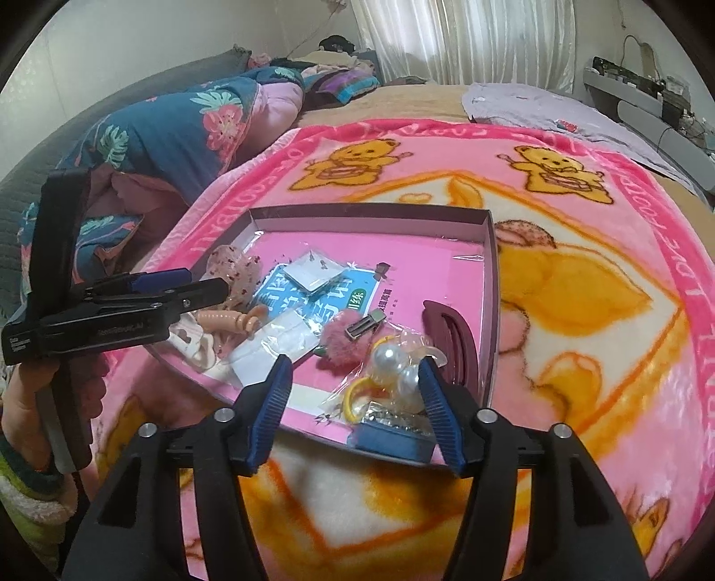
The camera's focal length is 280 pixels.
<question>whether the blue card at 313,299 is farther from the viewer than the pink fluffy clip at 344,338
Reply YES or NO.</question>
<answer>YES</answer>
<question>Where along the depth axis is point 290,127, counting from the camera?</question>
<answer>882 mm</answer>
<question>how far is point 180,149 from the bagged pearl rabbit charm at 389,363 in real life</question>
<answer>553 mm</answer>
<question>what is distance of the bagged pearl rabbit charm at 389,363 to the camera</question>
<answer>144 mm</answer>
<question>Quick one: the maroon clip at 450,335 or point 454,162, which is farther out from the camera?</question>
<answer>point 454,162</answer>
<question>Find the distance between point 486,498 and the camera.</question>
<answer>44 mm</answer>
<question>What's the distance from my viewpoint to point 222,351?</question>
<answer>221 mm</answer>
